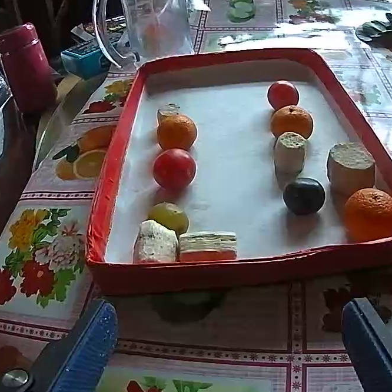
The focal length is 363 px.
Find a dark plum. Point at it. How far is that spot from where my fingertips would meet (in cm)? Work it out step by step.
Where the fingertips would meet: pixel (226, 301), depth ≈ 13.1 cm
Dark plum: pixel (303, 196), depth ≈ 23.1 cm
Forward = object depth - fingertip depth = 23.1 - 13.1 = 10.0 cm
Right of the fingertips ≈ 4.9 cm
Down from the fingertips ≈ -4.2 cm
Distance = √(forward² + right² + down²) = √(10.0² + 4.9² + (-4.2)²) = 11.9 cm
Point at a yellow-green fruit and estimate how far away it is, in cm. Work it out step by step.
Location: (169, 217)
Opposite edges: (152, 207), (188, 227)
Span in the image = √((188 - 152)² + (227 - 207)²) = 41 px
Physical span ≈ 2.6 cm
Depth = focal length × physical span / span in the image = 363 × 2.6 / 41 = 23.0 cm
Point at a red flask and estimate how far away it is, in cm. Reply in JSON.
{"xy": [26, 69], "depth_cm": 44.3}
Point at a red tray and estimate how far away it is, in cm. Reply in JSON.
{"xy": [387, 169], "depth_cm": 24.2}
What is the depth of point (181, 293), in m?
0.211
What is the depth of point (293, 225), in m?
0.240
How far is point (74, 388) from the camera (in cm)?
7.8
